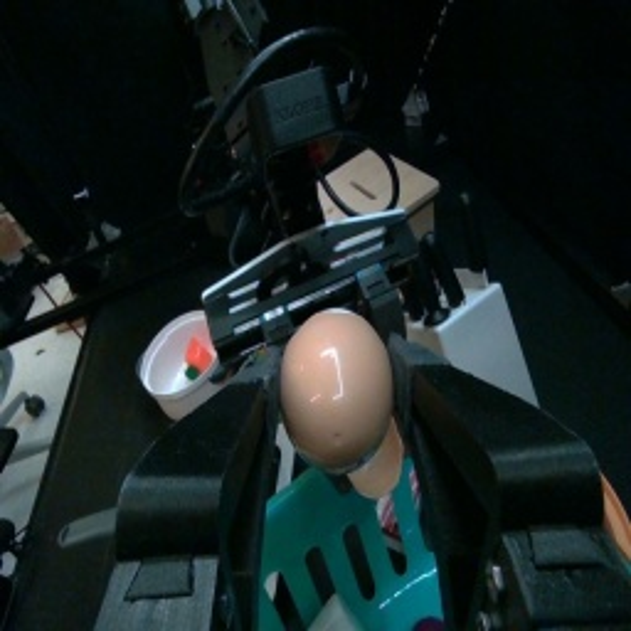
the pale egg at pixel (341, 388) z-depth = 117 mm
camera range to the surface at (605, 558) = 69 mm
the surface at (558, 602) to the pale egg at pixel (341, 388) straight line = 65 mm
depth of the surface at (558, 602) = 65 mm
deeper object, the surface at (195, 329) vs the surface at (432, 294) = the surface at (195, 329)
